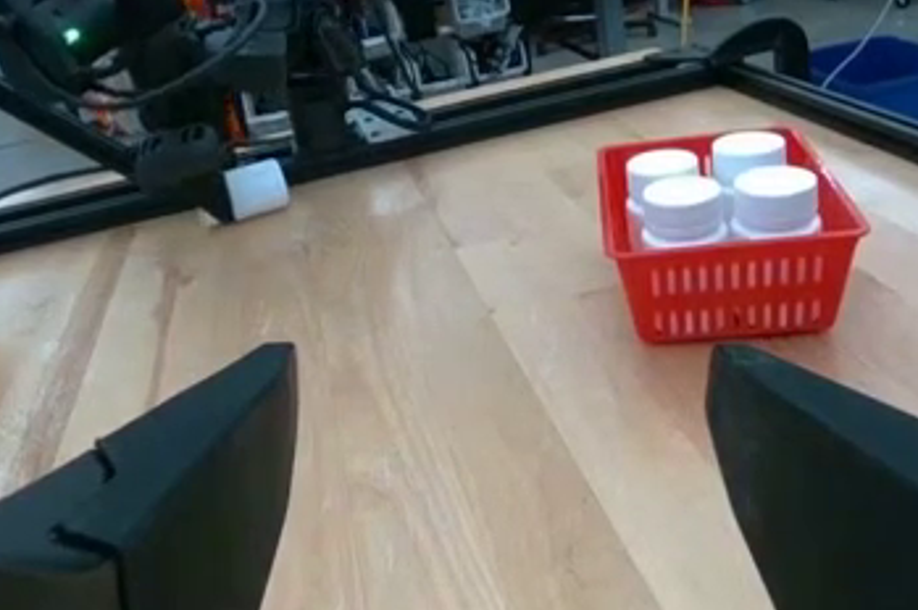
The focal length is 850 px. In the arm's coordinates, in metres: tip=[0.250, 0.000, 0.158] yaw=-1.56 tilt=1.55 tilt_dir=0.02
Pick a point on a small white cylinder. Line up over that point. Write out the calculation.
Small white cylinder: pixel (772, 187)
Where the gripper would land: below the picture
Error right in the picture ≈ 0.135 m
Error up in the picture ≈ 0.274 m
Picture right, in the arm's axes = (cos(yaw), sin(yaw)) = (cos(-1.56), sin(-1.56)) = (0.011, -1.000)
Picture up, in the arm's axes = (-sin(yaw), cos(yaw)) = (1.000, 0.011)
Move = error right × picture right + error up × picture up = 0.135 × (0.011, -1.000) + 0.274 × (1.000, 0.011) = (0.275, -0.132) m
New position = tip + move = (0.250, 0.000) + (0.275, -0.132) = (0.525, -0.132) m
Distance to move = √(0.275² + (-0.132)²) = 0.305 m
Lined up before the move (within 0.02 m)? 0.305 ≥ 0.02, so no
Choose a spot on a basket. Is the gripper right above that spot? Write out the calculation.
Basket: pixel (748, 287)
Where the gripper would land: below the picture
Error right in the picture ≈ 0.117 m
Error up in the picture ≈ 0.259 m
Picture right, in the arm's axes = (cos(yaw), sin(yaw)) = (cos(-1.56), sin(-1.56)) = (0.011, -1.000)
Picture up, in the arm's axes = (-sin(yaw), cos(yaw)) = (1.000, 0.011)
Move = error right × picture right + error up × picture up = 0.117 × (0.011, -1.000) + 0.259 × (1.000, 0.011) = (0.260, -0.114) m
New position = tip + move = (0.250, 0.000) + (0.260, -0.114) = (0.510, -0.114) m
Distance to move = √(0.260² + (-0.114)²) = 0.284 m
Lined up (within 0.02 m)? 0.284 ≥ 0.02, so no
